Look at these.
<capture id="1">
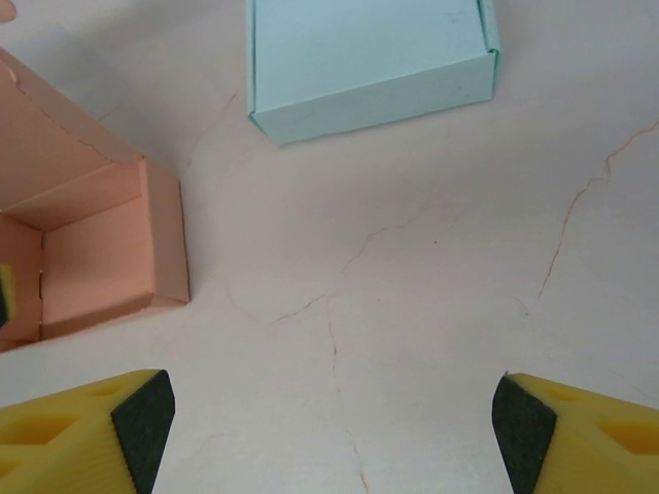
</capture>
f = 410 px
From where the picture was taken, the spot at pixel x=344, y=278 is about 0.26 meters away.
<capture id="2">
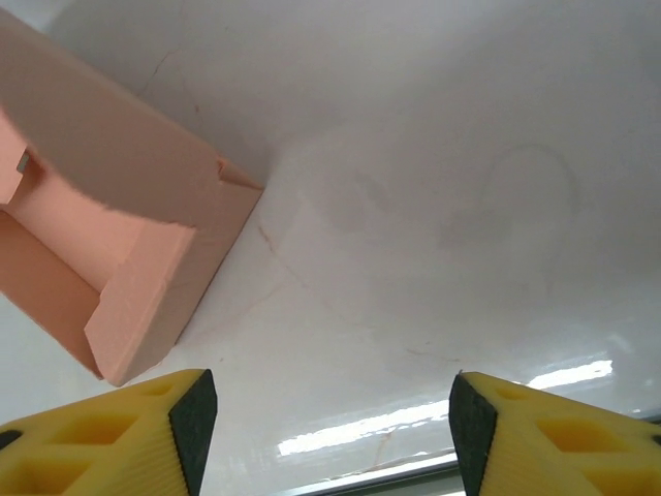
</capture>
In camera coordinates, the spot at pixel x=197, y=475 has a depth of 0.08 meters.
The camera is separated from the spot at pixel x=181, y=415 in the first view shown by 0.28 meters.
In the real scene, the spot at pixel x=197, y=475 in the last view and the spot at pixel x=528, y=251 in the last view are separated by 0.14 meters, point to point.
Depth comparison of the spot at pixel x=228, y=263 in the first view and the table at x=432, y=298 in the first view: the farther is the spot at pixel x=228, y=263 in the first view.
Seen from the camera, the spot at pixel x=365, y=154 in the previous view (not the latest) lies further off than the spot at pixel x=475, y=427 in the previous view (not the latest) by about 0.06 meters.
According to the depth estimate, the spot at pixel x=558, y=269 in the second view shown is 0.16 meters from the camera.
